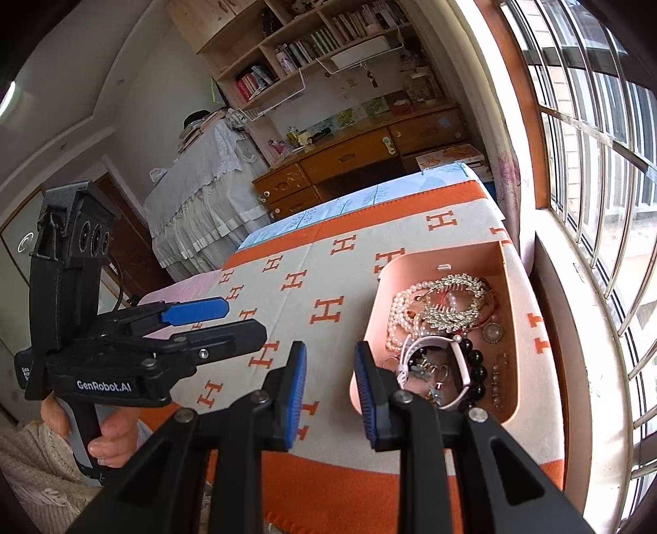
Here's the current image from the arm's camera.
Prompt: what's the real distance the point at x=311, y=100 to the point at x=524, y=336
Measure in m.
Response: 1.767 meters

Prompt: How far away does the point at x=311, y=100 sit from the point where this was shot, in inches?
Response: 53.6 inches

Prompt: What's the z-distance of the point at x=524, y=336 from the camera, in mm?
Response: 174 millimeters

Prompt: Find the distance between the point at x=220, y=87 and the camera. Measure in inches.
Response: 44.3 inches

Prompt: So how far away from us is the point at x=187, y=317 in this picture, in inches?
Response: 7.4 inches

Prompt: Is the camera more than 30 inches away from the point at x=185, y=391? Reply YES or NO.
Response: NO

